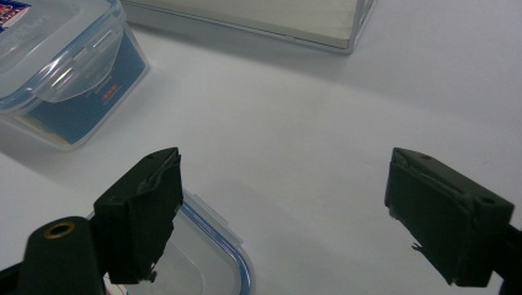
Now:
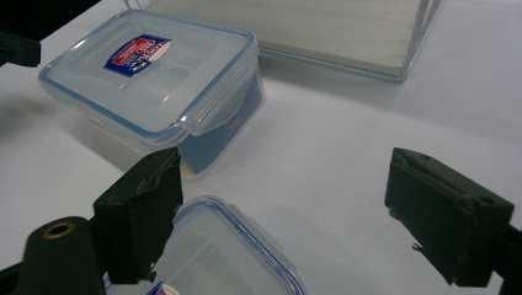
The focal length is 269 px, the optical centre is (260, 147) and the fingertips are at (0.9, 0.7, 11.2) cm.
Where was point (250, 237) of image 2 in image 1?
[193, 214]
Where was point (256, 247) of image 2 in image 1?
[198, 223]
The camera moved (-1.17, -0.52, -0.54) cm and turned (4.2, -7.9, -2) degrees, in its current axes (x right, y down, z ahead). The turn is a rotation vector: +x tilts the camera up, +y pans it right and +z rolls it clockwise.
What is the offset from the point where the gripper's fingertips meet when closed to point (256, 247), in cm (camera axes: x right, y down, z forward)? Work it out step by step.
Same point in image 1: (198, 223)
Lens distortion: small
Without the rotation = (198, 223) rotated by (-4.2, 7.9, 2) degrees = (232, 241)
Parallax in x = 232 - 256 = -24 px
Pixels from centre = 232 - 260 = -28 px
Depth = (focal length · move right - pixels from centre · move ahead) / parallax = (269 · (-1.17) - (-28) · (-0.54)) / (-24) = (-314.73 - 15.12) / (-24) = -329.85 / (-24) = 13.7 cm
Right of the camera = (x - centre x) · depth / focal length = (256 - 260) · 13.7 / 269 = -0.2 cm
Down from the camera = (y - centre y) · depth / focal length = (247 - 147) · 13.7 / 269 = 5.1 cm
From the fingertips = (right, down, depth) - fingertips = (-0.2, 5.1, 13.7) - (0.9, 0.7, 11.2) = (-1.1, 4.4, 2.5) cm
Between the fingers? no
